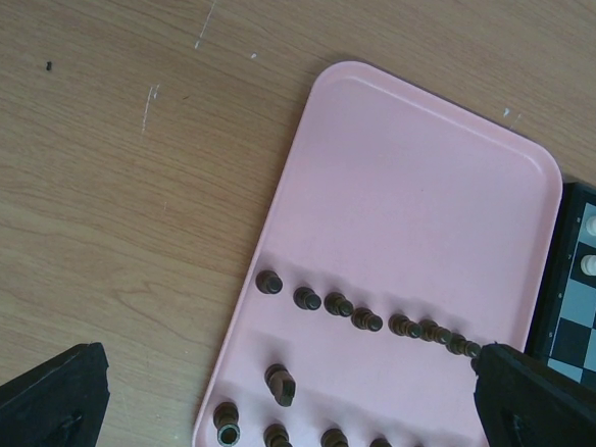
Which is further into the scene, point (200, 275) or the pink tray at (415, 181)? pink tray at (415, 181)
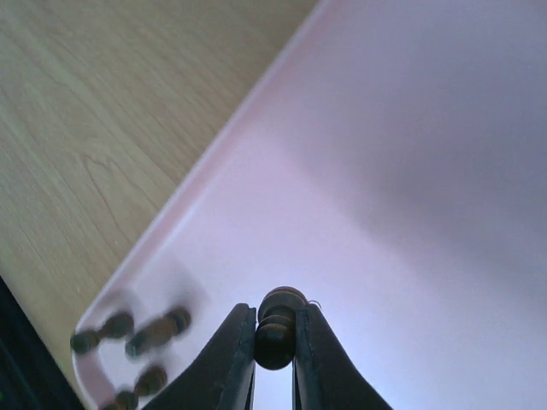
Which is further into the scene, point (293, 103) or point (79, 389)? point (79, 389)
